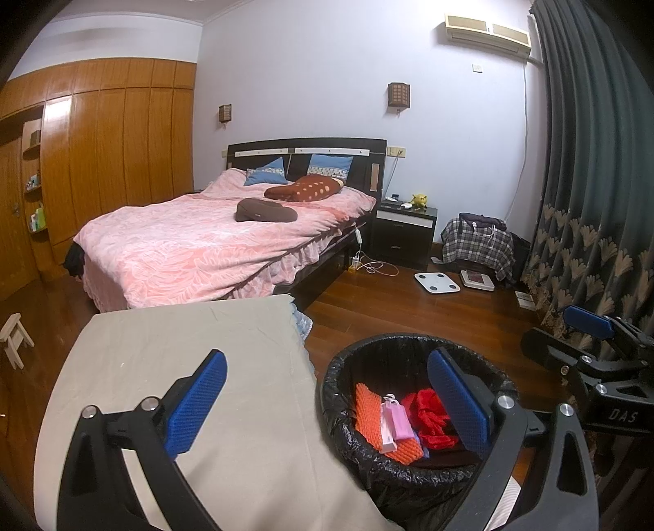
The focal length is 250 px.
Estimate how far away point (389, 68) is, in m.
1.630
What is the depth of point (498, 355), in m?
1.071
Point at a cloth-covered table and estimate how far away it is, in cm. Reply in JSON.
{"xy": [164, 351], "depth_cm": 41.1}
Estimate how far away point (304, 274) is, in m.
1.290
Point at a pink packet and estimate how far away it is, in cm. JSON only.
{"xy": [397, 421], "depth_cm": 37.9}
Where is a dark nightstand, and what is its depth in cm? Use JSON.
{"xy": [405, 229], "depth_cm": 186.5}
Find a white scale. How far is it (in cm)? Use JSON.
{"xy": [437, 282], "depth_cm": 175.8}
